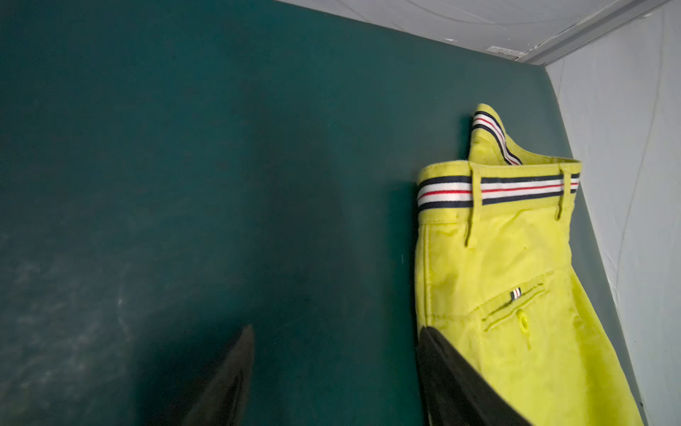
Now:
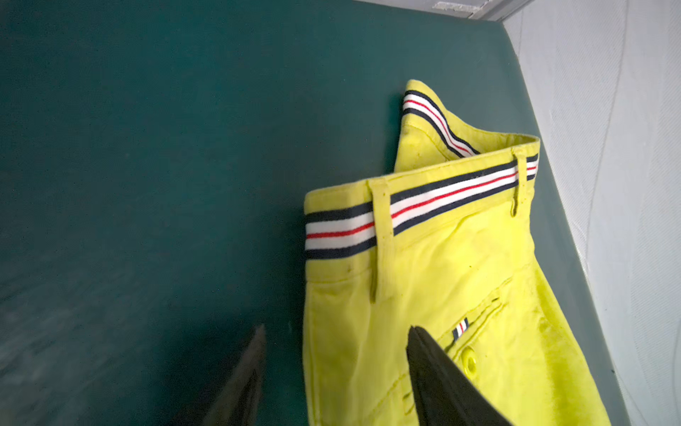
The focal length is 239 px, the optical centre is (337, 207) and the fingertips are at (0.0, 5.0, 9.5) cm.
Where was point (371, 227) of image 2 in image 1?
[470, 193]
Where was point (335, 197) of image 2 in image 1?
[451, 168]
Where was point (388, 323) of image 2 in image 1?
[472, 266]
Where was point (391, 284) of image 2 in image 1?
[476, 239]
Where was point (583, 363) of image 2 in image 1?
[615, 357]
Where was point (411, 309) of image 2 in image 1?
[484, 264]
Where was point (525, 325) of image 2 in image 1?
[562, 318]
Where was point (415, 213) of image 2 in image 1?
[492, 195]
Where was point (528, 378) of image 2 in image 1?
[565, 360]
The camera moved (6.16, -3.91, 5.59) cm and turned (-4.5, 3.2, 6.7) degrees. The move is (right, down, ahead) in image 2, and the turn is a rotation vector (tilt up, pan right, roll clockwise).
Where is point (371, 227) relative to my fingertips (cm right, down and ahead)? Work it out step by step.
In image 1: (470, 193)
Lens distortion: small
With the camera's turn undone = (470, 193) rotated by (4.5, -3.2, -6.7) degrees = (451, 160)
Shift in x = 451 − 371 = 80 px
Pixels from centre = 451 − 337 = 114 px
Depth = (focal length × move right − pixels from centre × move ahead) / shift = (239 × 6.16 − 114 × 5.59) / 80 = (1472.24 − 637.26) / 80 = 834.98 / 80 = 10.4 cm
Right of the camera = (x − centre x) × depth / focal length = (371 − 337) × 10.4 / 239 = 1.5 cm
Down from the camera = (y − centre y) × depth / focal length = (227 − 207) × 10.4 / 239 = 0.9 cm
Offset = (right, down, depth) − fingertips = (1.5, 0.9, 10.4) − (0.0, 5.0, 9.5) = (1.5, -4.1, 0.9) cm
Would the fingertips close on that exact spot? no
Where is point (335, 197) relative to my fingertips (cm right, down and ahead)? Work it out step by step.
In image 1: (451, 168)
Lens distortion: small
With the camera's turn undone = (451, 168) rotated by (4.5, -3.2, -6.7) degrees = (431, 137)
Shift in x = 431 − 335 = 96 px
Pixels from centre = 431 − 337 = 94 px
Depth = (focal length × move right − pixels from centre × move ahead) / shift = (239 × 6.16 − 94 × 5.59) / 96 = (1472.24 − 525.46) / 96 = 946.78 / 96 = 9.9 cm
Right of the camera = (x − centre x) × depth / focal length = (335 − 337) × 9.9 / 239 = -0.1 cm
Down from the camera = (y − centre y) × depth / focal length = (197 − 207) × 9.9 / 239 = -0.4 cm
Offset = (right, down, depth) − fingertips = (-0.1, -0.4, 9.9) − (0.0, 5.0, 9.5) = (-0.1, -5.4, 0.4) cm
Would the fingertips close on that exact spot? no
